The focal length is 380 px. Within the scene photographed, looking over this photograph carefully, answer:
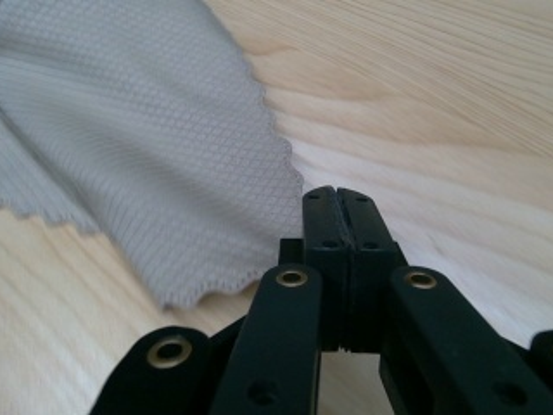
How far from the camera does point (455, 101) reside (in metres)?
0.14

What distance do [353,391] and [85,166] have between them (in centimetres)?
10.7

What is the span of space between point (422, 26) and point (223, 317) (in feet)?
0.51

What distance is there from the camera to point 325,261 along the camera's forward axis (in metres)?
0.08

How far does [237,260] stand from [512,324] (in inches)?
3.20

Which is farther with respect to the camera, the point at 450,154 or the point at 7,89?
the point at 7,89

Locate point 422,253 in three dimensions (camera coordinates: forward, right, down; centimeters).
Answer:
(11.7, 4.7, 1.5)

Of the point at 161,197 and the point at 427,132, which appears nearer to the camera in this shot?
the point at 161,197

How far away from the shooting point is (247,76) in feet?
0.50

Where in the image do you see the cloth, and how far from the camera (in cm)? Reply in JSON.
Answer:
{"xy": [137, 147], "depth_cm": 13.1}

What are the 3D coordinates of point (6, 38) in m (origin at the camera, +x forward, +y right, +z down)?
(0.161, -0.110, -0.069)

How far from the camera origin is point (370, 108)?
0.15 meters

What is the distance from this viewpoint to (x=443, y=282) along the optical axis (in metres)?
0.07

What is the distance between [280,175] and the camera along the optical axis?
4.69 inches

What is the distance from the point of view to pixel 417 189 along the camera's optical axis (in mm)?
128

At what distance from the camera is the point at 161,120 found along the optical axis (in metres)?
0.14

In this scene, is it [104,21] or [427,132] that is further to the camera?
[104,21]

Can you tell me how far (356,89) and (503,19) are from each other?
0.08 metres
